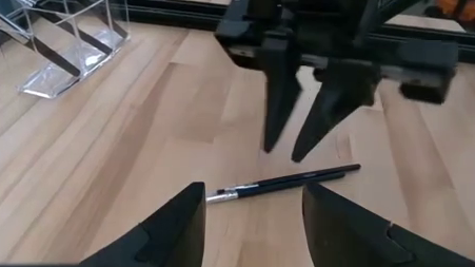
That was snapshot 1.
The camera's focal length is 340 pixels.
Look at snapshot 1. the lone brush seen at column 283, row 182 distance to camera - 30.8 centimeters
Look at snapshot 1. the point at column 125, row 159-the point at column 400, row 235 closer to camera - The point at column 400, row 235
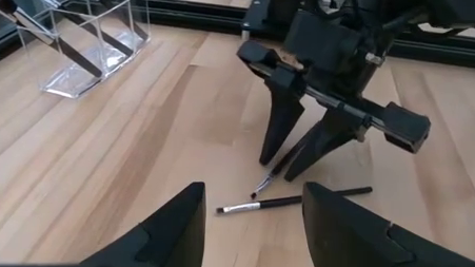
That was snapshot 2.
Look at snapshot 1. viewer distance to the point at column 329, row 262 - 8.5 centimeters
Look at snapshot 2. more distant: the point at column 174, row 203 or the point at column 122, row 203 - The point at column 122, row 203
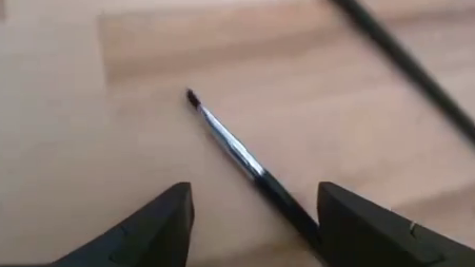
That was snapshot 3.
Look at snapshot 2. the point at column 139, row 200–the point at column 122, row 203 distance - 1.4 centimeters
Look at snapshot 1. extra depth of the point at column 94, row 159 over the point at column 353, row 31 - 7.3 centimeters
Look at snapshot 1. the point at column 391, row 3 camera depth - 50.4 centimeters
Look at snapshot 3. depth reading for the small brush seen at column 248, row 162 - 12.0 centimeters
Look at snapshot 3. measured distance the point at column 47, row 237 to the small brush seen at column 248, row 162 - 6.7 centimeters
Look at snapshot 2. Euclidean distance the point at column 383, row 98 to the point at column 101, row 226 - 36.1 centimeters
